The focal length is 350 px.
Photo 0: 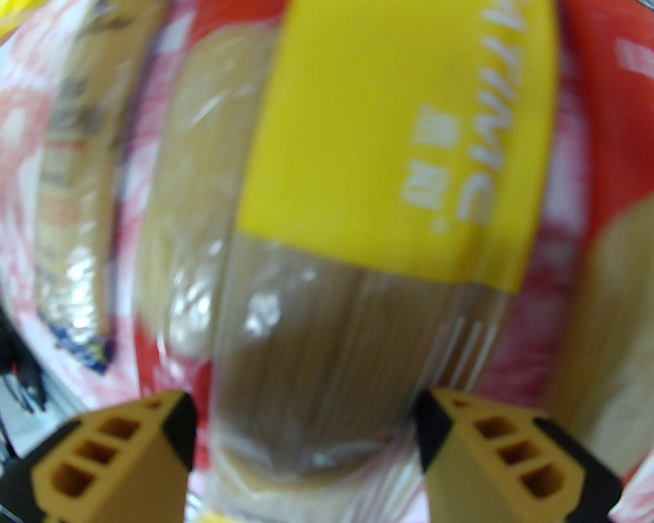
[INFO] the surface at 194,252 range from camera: 0.097 m
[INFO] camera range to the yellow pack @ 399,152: 0.074 m
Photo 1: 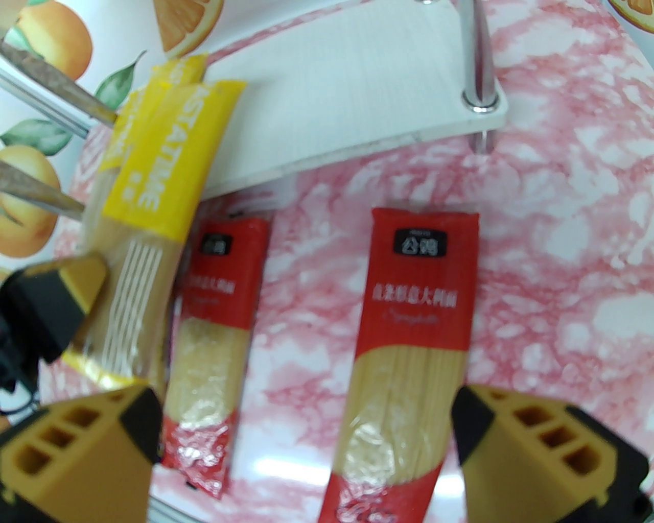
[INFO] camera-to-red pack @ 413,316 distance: 0.227 m
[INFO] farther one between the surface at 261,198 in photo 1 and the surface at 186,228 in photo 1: the surface at 261,198 in photo 1
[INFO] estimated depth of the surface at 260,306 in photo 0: 0.085 m
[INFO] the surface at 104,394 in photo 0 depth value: 0.187 m
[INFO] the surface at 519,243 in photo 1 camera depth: 0.229 m
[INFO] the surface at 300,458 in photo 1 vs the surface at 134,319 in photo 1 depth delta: 0.047 m
